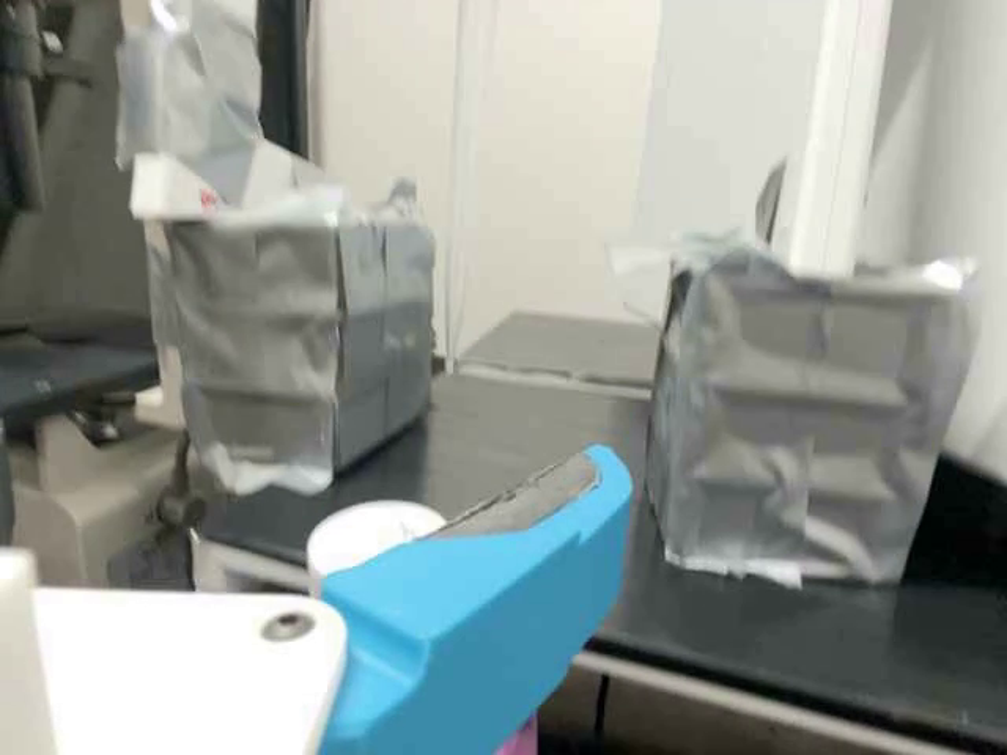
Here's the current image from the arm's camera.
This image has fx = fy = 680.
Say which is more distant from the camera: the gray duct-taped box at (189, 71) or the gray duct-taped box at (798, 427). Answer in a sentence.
In terms of distance to the camera, between the gray duct-taped box at (189, 71) and the gray duct-taped box at (798, 427) the larger belongs to the gray duct-taped box at (189, 71).
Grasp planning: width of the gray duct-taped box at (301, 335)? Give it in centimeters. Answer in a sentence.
The physical width of the gray duct-taped box at (301, 335) comes out to 12.4 cm.
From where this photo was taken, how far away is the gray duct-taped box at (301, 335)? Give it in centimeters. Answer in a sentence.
Relative to the camera, the gray duct-taped box at (301, 335) sits at a depth of 30.2 cm.
